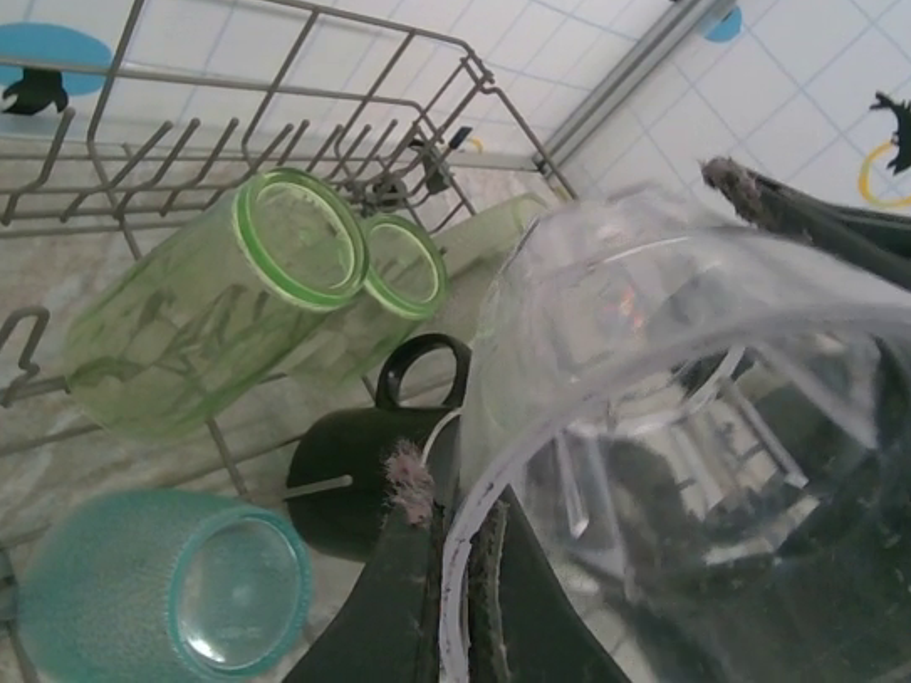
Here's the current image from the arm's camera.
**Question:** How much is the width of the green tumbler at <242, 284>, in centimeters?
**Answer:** approximately 6.6 cm

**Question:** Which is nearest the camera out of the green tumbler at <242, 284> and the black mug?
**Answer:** the green tumbler

